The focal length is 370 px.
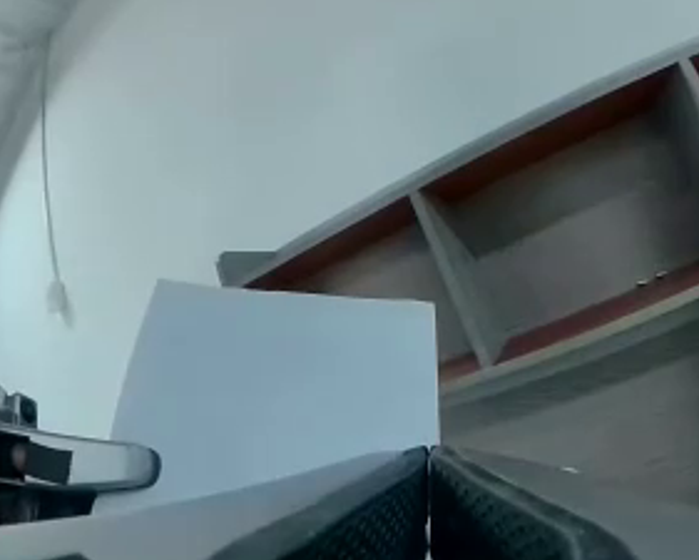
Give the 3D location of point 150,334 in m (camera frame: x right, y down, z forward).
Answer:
(-0.142, 0.038, 0.262)

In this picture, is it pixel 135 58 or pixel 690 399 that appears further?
pixel 135 58

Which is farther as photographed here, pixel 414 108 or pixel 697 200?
pixel 414 108

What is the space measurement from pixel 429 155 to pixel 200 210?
1.622 feet

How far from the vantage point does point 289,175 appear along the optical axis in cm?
64.2

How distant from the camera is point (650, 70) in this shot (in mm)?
255

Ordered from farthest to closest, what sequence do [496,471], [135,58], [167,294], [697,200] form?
[135,58], [697,200], [167,294], [496,471]

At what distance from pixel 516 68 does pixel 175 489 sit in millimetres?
572

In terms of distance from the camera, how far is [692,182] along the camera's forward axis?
0.320 m

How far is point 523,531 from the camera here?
0.213 feet

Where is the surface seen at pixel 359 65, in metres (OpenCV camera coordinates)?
(0.005, -0.343, 0.560)

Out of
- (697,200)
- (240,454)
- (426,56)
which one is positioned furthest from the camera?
(426,56)

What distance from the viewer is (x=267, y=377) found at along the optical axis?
0.794 ft

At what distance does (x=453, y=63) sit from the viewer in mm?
479

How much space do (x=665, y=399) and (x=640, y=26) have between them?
1.647ft

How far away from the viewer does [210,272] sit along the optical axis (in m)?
0.762

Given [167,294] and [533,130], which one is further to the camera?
[533,130]

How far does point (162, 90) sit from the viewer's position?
848mm

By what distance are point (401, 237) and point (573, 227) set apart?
0.795 ft

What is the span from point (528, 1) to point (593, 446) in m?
0.636

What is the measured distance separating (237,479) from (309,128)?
546mm

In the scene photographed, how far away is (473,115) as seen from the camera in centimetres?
47.0

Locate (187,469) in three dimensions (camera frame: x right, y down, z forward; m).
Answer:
(-0.102, 0.114, 0.217)
